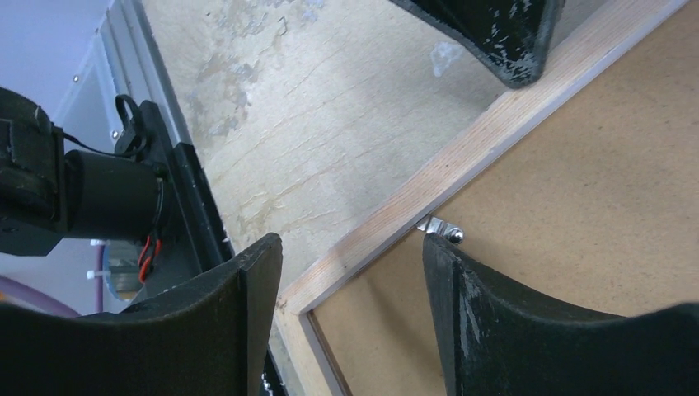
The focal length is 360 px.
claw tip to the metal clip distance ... 3.8 cm
